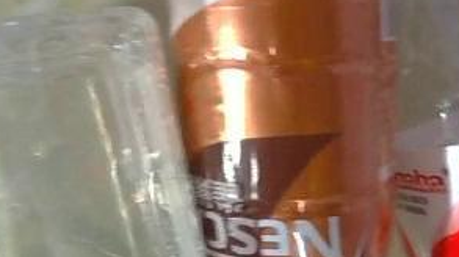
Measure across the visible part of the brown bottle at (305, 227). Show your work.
Real size ≈ 4.7 cm
Edges: (204, 234), (389, 222)
Apparent size = √((389 - 204)² + (234 - 222)²) = 185 px
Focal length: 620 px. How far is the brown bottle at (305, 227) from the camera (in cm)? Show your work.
Depth = focal length · real size / apparent size = 620 · 4.7 / 185 = 15.8 cm
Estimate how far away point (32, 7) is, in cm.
17.3
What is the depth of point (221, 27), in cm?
13.8
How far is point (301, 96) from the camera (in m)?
0.139
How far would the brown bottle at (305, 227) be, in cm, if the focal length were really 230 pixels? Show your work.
Depth = focal length · real size / apparent size = 230 · 4.7 / 185 = 5.8 cm
